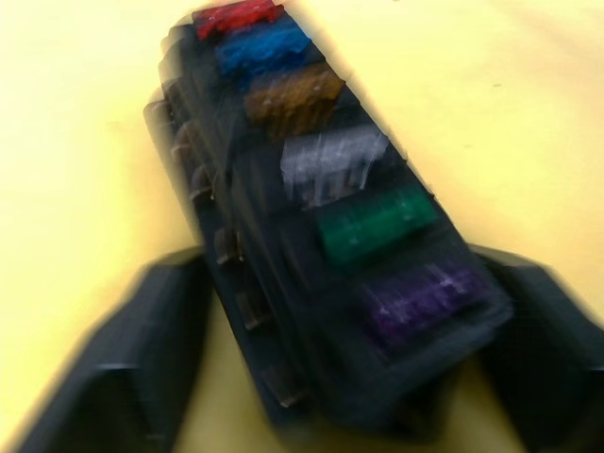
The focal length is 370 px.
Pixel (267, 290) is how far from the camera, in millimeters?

Roughly 73 millimeters.

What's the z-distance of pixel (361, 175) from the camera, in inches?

Roughly 3.1 inches.

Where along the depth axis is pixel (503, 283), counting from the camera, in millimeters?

Roughly 75 millimeters.

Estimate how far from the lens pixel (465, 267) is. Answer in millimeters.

Roughly 69 millimeters.

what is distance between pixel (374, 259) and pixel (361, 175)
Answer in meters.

Roughly 0.019 meters.

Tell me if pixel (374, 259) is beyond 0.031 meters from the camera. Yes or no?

Yes.

